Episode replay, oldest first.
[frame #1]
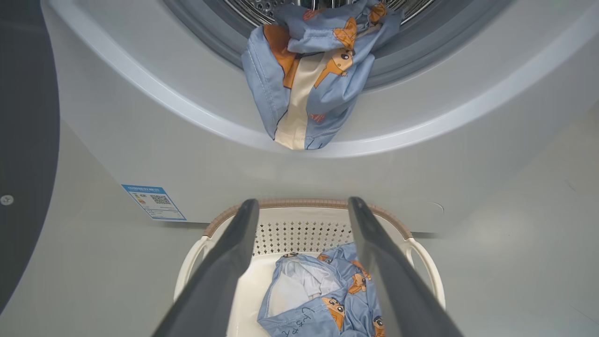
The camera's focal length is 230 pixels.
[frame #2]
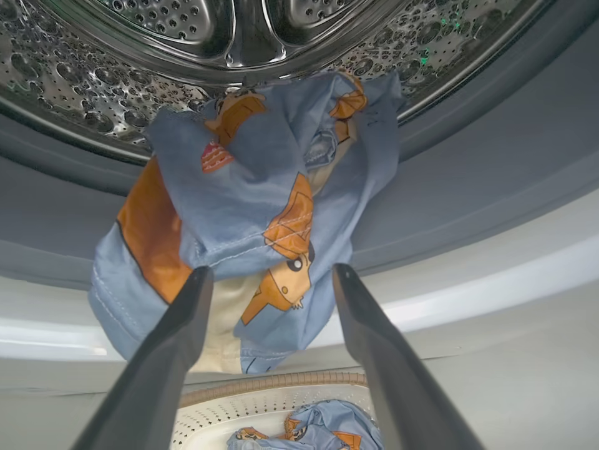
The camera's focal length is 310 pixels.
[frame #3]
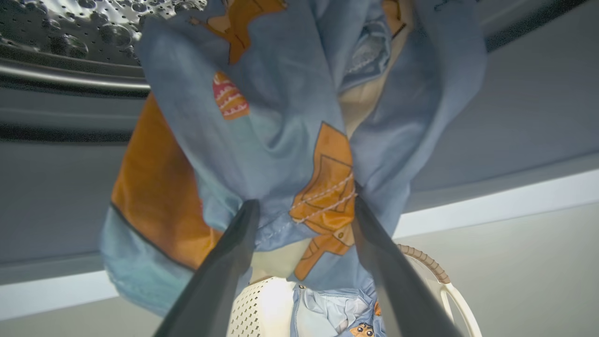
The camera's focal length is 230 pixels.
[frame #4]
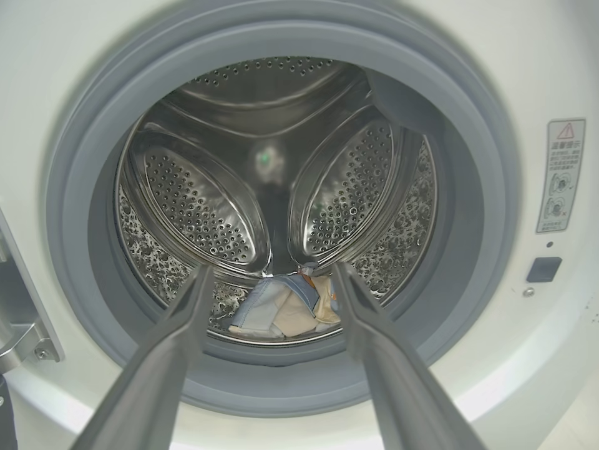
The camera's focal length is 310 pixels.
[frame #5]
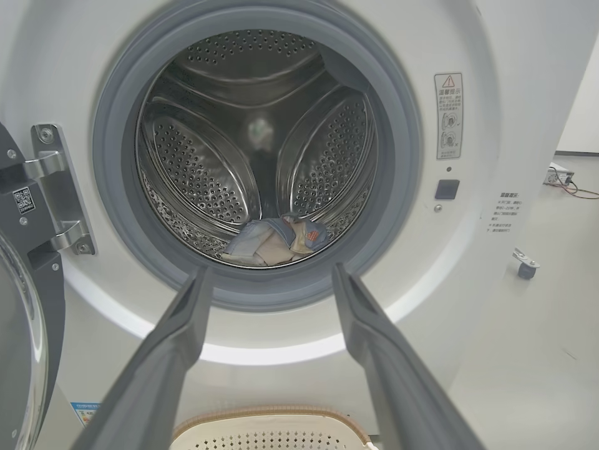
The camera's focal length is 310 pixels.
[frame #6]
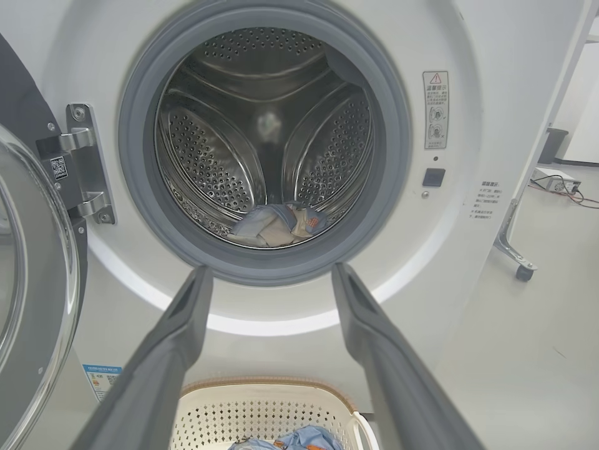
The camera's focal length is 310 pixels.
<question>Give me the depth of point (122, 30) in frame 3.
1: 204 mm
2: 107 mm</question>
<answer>1: 204 mm</answer>
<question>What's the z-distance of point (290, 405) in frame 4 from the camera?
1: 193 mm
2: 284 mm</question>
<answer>2: 284 mm</answer>
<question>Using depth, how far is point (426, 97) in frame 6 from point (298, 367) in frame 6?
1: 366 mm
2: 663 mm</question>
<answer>1: 366 mm</answer>
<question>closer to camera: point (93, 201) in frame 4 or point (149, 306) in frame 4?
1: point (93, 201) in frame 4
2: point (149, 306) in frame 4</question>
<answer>1: point (93, 201) in frame 4</answer>
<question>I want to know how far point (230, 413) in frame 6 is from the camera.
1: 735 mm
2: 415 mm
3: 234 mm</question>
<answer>2: 415 mm</answer>
